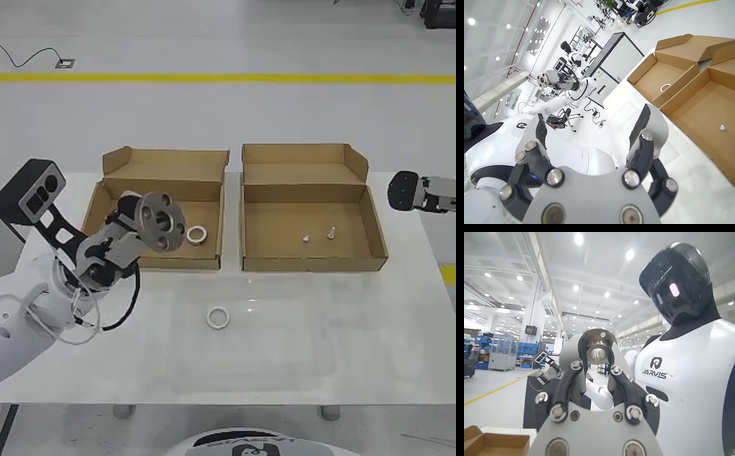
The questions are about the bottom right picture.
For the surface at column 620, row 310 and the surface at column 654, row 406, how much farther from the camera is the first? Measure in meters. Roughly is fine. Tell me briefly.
Around 7.0 meters deeper.

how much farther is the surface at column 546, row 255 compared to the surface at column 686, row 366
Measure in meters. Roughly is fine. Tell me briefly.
Just about 3.9 meters.

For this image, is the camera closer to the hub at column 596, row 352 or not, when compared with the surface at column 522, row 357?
yes

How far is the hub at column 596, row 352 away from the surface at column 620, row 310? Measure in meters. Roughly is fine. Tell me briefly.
Around 7.5 meters, point to point.

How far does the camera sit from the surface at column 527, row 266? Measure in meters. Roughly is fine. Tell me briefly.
Estimated at 4.2 meters.

